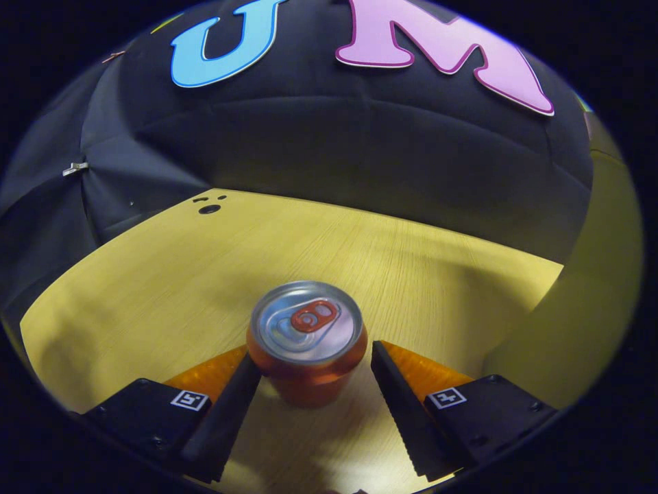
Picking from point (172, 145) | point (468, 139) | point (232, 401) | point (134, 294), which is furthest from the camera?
point (172, 145)

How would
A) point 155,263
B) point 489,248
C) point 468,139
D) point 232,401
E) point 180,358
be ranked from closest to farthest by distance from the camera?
point 232,401 → point 180,358 → point 468,139 → point 155,263 → point 489,248

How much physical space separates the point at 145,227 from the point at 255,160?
322 millimetres

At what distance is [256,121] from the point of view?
353mm

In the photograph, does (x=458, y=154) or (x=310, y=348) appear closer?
(x=310, y=348)

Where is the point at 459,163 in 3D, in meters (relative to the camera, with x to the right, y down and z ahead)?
(0.220, -0.159, 0.298)

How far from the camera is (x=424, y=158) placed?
0.318 m

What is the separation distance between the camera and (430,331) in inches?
8.49

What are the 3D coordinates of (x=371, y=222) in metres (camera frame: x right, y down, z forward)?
(0.087, -0.056, 0.439)

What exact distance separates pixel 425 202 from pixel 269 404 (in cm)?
43.1

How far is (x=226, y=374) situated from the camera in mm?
89

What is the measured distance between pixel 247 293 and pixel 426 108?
1.283 ft

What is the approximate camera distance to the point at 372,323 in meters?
0.226

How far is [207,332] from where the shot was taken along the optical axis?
194 mm

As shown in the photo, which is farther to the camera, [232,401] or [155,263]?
[155,263]

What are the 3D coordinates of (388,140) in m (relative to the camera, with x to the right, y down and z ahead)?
(0.101, -0.199, 0.318)

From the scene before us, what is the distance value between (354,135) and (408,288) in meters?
0.289

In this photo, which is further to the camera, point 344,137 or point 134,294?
point 344,137

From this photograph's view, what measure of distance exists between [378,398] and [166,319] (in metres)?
0.248

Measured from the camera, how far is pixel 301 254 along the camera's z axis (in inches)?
13.08

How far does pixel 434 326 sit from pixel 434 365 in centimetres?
14.4

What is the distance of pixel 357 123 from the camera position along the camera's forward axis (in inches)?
12.18

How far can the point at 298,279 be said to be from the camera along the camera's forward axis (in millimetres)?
285
